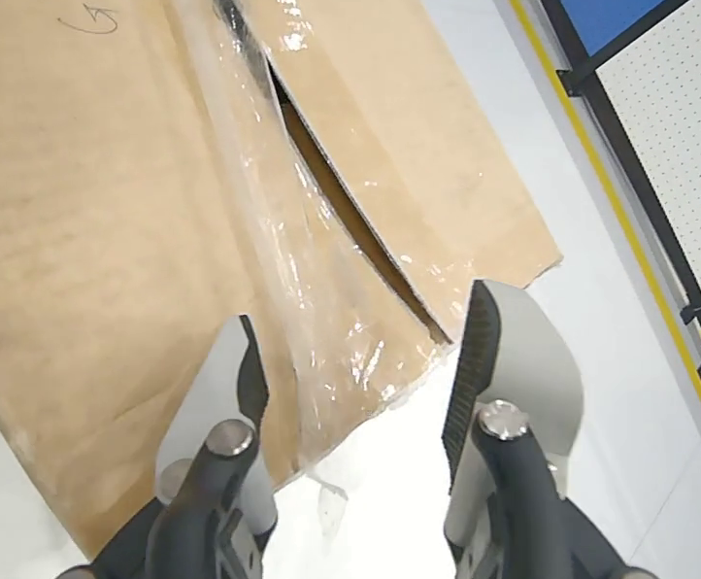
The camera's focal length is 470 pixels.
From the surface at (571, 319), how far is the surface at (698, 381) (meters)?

0.85 metres

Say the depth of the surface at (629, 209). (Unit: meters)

2.00 metres

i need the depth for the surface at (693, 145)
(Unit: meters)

1.81 metres

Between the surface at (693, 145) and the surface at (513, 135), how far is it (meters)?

0.82 metres

